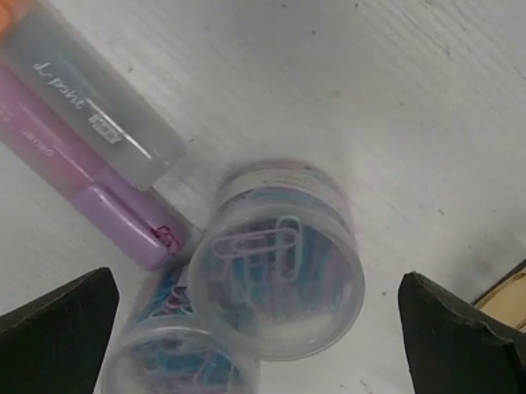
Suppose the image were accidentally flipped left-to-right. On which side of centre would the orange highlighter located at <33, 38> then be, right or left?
right

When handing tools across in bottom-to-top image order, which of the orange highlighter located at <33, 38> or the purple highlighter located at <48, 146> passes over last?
the orange highlighter

